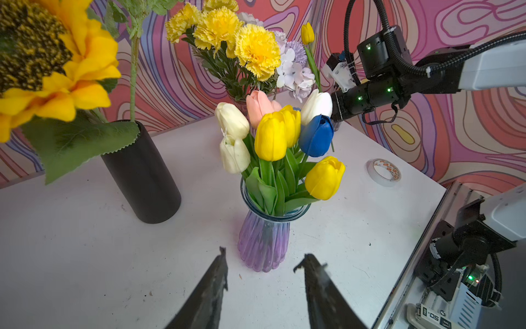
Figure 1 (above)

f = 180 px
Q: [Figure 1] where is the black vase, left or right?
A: Left.
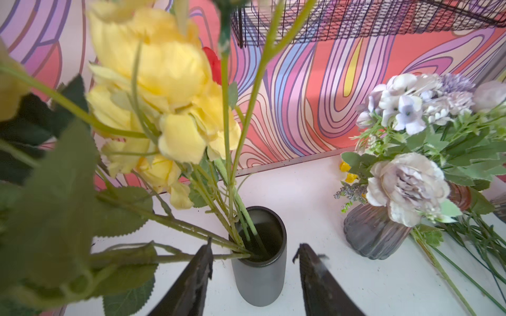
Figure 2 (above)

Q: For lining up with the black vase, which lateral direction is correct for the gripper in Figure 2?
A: Right.
